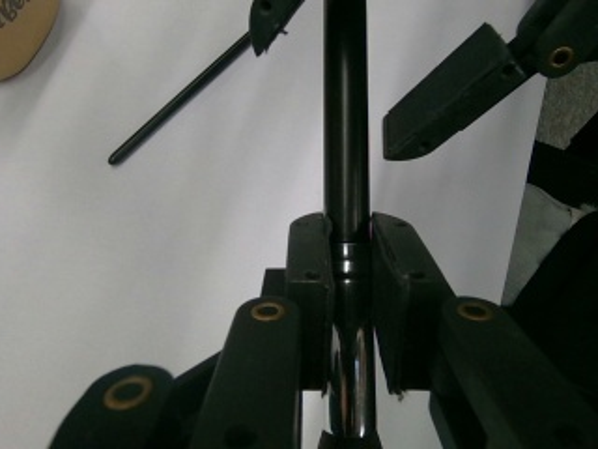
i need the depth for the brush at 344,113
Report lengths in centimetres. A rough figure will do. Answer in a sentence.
The brush at 344,113 has a depth from the camera of 9 centimetres.

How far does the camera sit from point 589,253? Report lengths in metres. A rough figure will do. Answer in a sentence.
Point 589,253 appears at a camera distance of 0.30 metres.

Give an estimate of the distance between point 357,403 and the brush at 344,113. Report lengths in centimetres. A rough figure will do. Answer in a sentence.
The Euclidean distance from point 357,403 to the brush at 344,113 measures 6 centimetres.

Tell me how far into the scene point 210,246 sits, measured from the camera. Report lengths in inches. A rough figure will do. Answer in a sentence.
The camera is separated from point 210,246 by 8 inches.

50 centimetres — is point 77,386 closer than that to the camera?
Yes.

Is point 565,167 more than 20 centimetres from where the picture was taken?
Yes.

